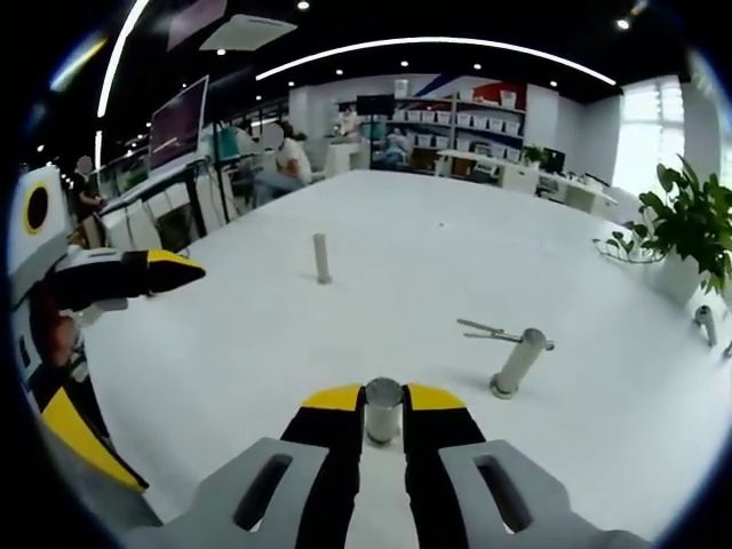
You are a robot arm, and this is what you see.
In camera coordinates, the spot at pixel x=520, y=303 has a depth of 0.27 m.
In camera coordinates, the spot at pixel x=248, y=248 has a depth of 0.39 m.
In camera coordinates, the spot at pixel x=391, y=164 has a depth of 4.07 m.
